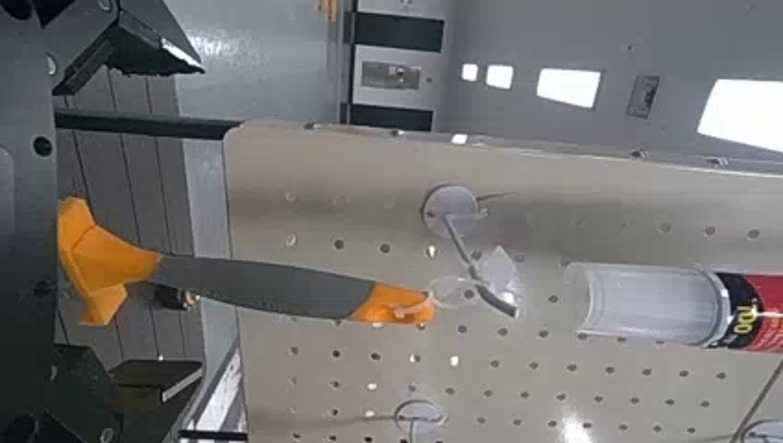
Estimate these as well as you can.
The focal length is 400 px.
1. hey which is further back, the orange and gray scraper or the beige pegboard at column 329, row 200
beige pegboard
